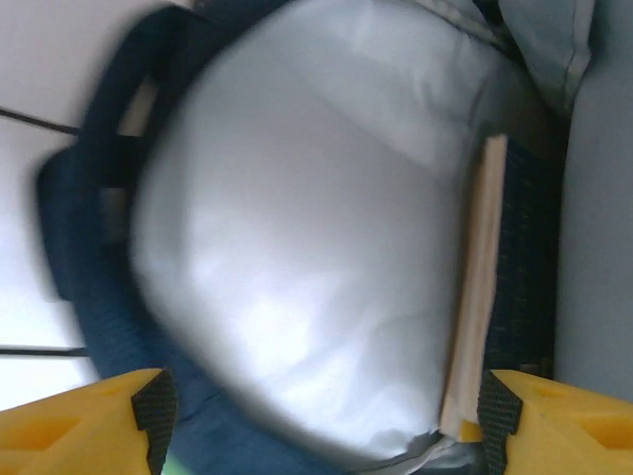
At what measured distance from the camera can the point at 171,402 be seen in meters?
0.094

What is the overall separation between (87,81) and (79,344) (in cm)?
12.5

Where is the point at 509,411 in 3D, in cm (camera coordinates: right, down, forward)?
(3.7, 3.4, 8.1)

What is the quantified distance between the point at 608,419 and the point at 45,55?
243 millimetres

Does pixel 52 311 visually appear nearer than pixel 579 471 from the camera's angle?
No

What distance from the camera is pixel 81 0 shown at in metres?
0.206

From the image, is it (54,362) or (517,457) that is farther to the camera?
(54,362)

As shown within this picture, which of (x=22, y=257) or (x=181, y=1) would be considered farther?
(x=181, y=1)

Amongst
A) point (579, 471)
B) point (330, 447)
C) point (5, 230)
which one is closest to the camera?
point (579, 471)

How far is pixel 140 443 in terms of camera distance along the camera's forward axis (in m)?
0.079

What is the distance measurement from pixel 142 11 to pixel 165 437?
0.219 m

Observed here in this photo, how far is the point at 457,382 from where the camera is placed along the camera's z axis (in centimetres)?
24.7

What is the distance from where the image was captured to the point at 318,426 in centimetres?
21.6

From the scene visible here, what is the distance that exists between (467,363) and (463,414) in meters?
0.029

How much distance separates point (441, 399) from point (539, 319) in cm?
8.4

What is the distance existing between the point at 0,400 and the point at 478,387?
233 millimetres

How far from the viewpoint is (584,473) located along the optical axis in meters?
0.059

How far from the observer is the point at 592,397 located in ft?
0.247

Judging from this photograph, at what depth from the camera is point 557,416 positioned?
69 millimetres

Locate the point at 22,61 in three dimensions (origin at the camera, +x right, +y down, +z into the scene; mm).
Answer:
(-132, -79, 189)

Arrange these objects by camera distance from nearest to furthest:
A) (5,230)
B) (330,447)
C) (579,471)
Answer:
(579,471)
(5,230)
(330,447)

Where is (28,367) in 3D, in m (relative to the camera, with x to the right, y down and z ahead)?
(-0.122, 0.055, 0.177)

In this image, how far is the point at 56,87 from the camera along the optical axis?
0.640 ft
